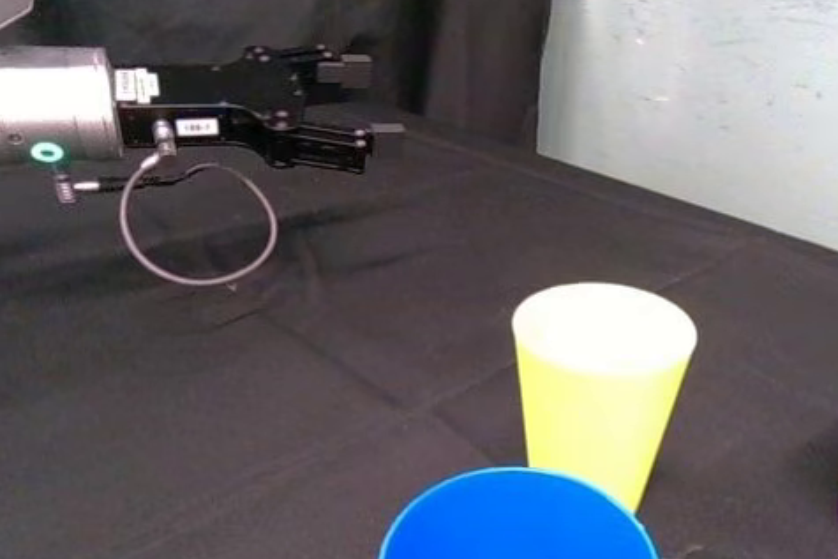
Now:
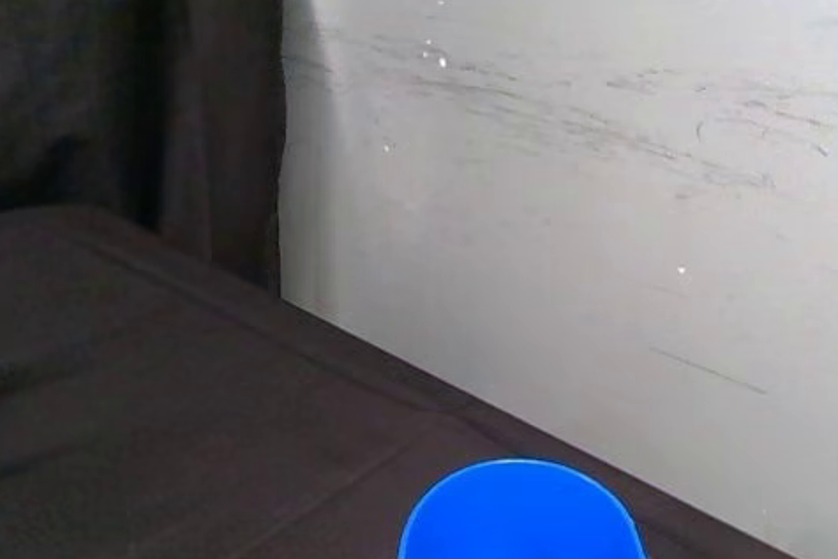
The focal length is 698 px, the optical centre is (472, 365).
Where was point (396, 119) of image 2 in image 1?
[654, 8]
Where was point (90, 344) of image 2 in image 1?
[411, 189]
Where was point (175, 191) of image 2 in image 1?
[438, 92]
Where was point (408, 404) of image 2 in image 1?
[711, 233]
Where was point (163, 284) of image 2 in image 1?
[455, 152]
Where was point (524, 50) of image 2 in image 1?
out of view
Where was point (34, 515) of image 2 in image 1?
[412, 289]
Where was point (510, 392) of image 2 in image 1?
hidden
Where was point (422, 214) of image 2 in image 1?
[674, 104]
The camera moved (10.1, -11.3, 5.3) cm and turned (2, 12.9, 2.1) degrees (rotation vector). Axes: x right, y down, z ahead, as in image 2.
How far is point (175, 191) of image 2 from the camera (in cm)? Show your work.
Same point in image 1: (438, 92)
Lens distortion: small
Without the rotation = (438, 92) rotated by (-2, -12.9, -2.1) degrees = (268, 114)
Shift in x = 268 - 175 = 93 px
Pixels from centre = 268 - 472 = -204 px
Depth = (focal length * move right - pixels from centre * move ahead) / shift = (698 * 10.1 - (-204) * 5.3) / 93 = (7049.8 - (-1081.2)) / 93 = 8131 / 93 = 87.4 cm
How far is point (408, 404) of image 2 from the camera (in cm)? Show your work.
Same point in image 1: (711, 233)
Lens distortion: small
Without the rotation = (711, 233) rotated by (-2, -12.9, -2.1) degrees = (540, 258)
Shift in y = 258 - 404 = -146 px
Pixels from centre = 258 - 365 = -107 px
Depth = (focal length * move down - pixels from centre * move ahead) / shift = (698 * (-11.3) - (-107) * 5.3) / (-146) = (-7887.4 - (-567.1)) / (-146) = -7320.3 / (-146) = 50.1 cm
